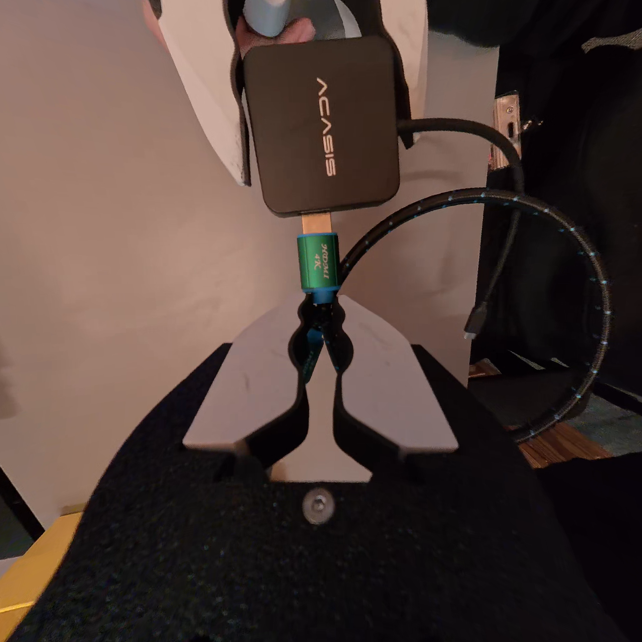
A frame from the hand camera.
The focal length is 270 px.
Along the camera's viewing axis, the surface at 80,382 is 11.5 inches out.
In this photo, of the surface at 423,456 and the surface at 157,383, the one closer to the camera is the surface at 423,456.
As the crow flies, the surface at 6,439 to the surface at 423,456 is 18.2 inches.
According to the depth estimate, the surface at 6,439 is 12.0 inches from the camera.
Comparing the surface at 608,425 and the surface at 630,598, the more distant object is the surface at 608,425.
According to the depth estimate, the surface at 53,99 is 8.4 inches from the camera.
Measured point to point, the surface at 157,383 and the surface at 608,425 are 80.5 inches apart.
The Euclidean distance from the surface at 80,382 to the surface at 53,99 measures 10.2 inches.
